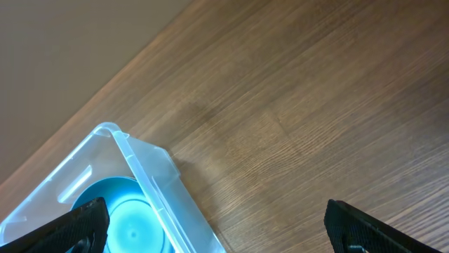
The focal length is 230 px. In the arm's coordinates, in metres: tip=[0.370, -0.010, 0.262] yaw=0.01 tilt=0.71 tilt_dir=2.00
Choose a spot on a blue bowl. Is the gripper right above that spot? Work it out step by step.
Blue bowl: at (136, 234)
Where the gripper would land: (282, 185)
Gap right in the image ≈ -0.238 m
Gap up in the image ≈ -0.083 m
Image right, in the arm's axes = (cos(yaw), sin(yaw)) = (cos(0.01), sin(0.01)) = (1.000, 0.010)
Image up, in the arm's axes = (-sin(yaw), cos(yaw)) = (-0.010, 1.000)
Move = gap right × image right + gap up × image up = -0.238 × (1.000, 0.010) + (-0.083) × (-0.010, 1.000) = (-0.237, -0.085) m
Goal = tip + move = (0.370, -0.010) + (-0.237, -0.085) = (0.133, -0.095) m
Distance to move = √((-0.237)² + (-0.085)²) = 0.252 m
Lined up (within 0.02 m)? 0.252 ≥ 0.02, so no
